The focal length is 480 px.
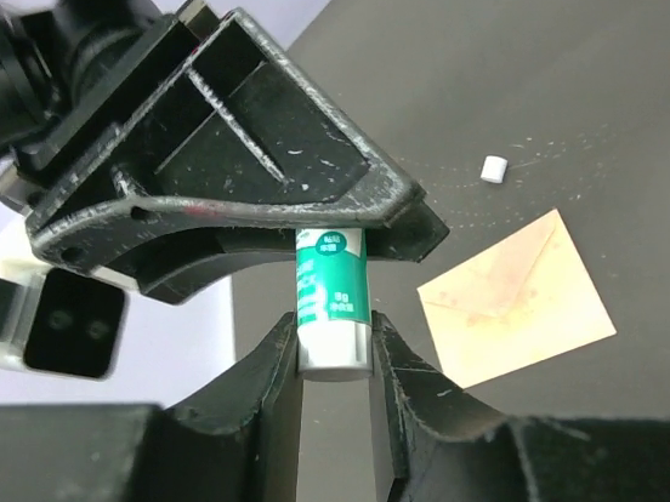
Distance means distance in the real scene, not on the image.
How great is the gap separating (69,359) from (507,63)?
1.491 ft

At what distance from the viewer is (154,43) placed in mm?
148

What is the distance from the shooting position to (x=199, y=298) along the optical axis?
802mm

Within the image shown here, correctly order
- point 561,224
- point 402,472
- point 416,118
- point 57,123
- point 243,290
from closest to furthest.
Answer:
point 402,472, point 57,123, point 561,224, point 416,118, point 243,290

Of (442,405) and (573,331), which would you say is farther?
(573,331)

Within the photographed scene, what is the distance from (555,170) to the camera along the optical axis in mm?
412

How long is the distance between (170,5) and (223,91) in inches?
29.33

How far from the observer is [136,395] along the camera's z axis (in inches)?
26.69

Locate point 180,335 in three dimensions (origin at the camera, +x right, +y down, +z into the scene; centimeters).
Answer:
(-24.8, 13.6, 75.5)

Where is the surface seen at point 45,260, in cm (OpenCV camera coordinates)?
(-9.2, 0.3, 15.0)

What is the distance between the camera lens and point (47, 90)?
203mm

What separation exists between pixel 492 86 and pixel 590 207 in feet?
0.553

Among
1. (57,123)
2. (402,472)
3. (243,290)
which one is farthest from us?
(243,290)

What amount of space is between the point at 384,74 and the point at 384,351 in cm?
55.5

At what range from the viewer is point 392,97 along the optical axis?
1.929 feet

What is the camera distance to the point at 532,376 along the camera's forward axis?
15.56 inches

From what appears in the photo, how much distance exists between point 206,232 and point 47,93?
3.94 inches

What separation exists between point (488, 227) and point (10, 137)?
0.381 meters

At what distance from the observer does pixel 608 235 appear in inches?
14.52

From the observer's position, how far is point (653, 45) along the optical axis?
36.9 centimetres

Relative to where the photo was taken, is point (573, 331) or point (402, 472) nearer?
point (402, 472)

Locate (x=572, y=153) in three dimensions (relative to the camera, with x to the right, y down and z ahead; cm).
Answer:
(20.2, -8.3, 40.3)

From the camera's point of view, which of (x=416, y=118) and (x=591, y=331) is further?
(x=416, y=118)
